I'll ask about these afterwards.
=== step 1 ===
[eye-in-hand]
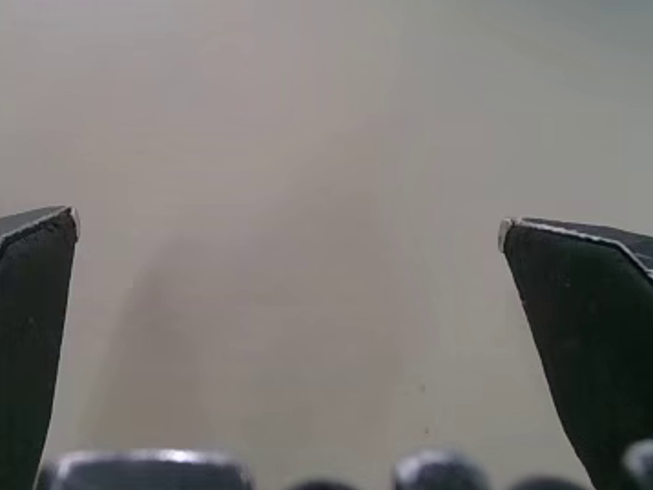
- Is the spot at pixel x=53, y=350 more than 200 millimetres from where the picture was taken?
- no
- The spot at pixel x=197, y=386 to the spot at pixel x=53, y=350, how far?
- 28 millimetres
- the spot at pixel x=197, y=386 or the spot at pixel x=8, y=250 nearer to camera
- the spot at pixel x=8, y=250
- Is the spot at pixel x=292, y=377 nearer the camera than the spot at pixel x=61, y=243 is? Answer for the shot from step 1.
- no
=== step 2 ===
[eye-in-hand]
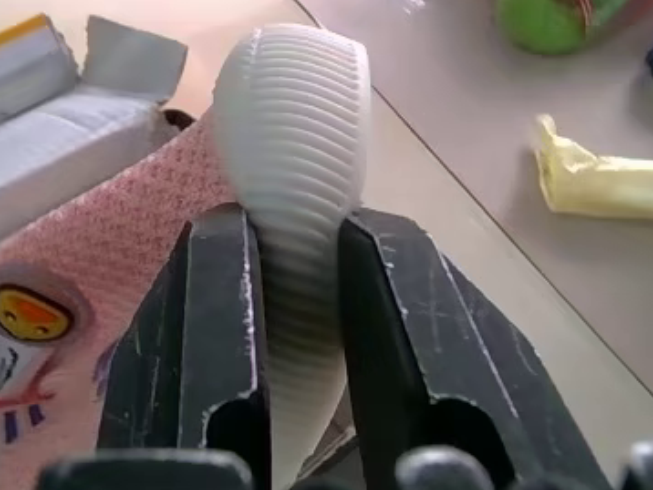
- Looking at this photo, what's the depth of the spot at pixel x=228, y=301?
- 71 millimetres
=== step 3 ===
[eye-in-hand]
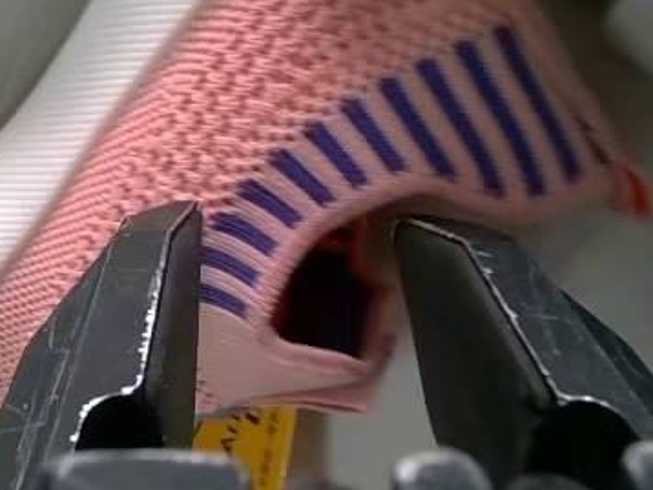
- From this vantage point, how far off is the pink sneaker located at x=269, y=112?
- 97 millimetres
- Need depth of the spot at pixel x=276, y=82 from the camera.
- 97 millimetres
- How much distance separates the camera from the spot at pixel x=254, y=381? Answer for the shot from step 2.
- 63 millimetres
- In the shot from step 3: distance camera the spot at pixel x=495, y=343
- 72 millimetres
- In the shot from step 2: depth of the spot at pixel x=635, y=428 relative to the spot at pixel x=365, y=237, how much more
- 159 millimetres
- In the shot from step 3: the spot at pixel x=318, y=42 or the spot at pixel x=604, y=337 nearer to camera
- the spot at pixel x=604, y=337
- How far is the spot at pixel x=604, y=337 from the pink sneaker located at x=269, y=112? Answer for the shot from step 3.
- 50 millimetres
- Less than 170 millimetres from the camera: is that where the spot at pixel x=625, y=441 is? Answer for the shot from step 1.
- yes
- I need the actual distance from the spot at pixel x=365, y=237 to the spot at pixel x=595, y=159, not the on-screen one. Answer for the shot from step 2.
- 230 millimetres
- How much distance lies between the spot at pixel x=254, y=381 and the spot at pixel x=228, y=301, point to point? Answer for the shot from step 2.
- 11 millimetres
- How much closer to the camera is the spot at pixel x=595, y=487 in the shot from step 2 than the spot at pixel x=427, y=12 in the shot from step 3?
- 27 millimetres
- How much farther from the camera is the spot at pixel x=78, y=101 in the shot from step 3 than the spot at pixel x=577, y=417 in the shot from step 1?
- 20 millimetres
